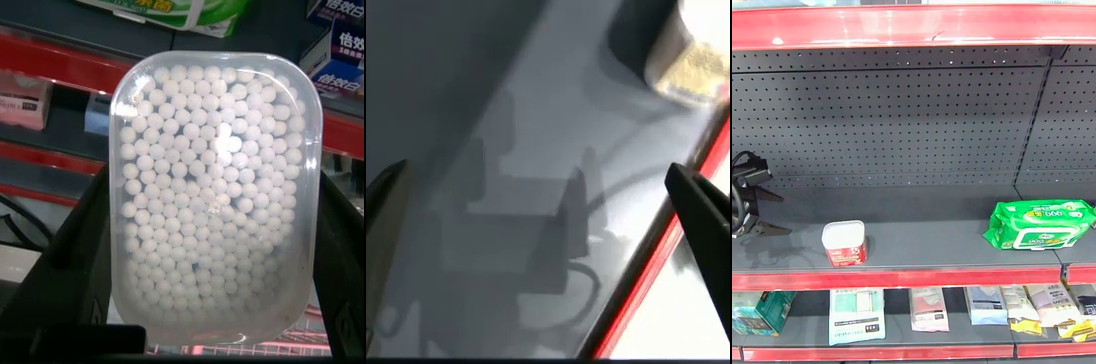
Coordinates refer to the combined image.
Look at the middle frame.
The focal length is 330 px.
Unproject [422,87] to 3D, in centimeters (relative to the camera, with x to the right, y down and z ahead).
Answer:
(-9.0, -6.8, 22.9)

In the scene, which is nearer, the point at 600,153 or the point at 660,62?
the point at 660,62

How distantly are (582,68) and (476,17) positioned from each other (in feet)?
0.279

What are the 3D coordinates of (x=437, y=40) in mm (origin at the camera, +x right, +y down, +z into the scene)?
(-80, -102, 233)

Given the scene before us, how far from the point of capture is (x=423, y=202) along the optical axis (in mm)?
220

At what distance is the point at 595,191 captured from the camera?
0.213 meters

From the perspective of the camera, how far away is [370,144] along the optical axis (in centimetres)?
22.7

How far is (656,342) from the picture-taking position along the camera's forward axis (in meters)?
0.209

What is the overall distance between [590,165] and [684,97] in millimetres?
67

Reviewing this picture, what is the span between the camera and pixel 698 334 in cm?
21.4

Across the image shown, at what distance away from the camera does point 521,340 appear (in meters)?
0.204

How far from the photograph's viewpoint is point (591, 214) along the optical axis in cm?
21.1

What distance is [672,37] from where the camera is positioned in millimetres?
165

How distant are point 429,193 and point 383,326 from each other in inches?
3.76

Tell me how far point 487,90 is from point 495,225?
3.69 inches

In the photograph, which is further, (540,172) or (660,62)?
(540,172)
